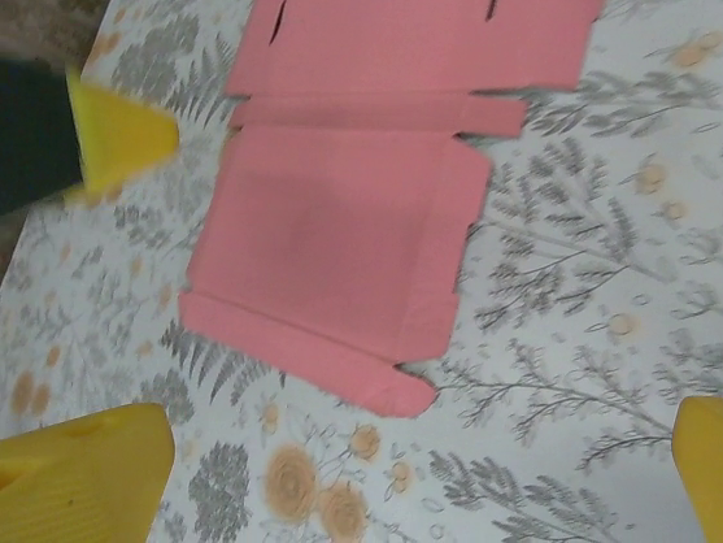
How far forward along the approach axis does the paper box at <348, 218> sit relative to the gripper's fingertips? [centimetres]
22.3

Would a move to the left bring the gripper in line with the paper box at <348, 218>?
yep

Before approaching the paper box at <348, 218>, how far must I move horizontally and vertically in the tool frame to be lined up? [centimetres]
left: 4.2 / down: 5.7

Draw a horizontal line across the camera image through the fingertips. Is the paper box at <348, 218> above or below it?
above

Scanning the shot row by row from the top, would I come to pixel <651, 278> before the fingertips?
yep

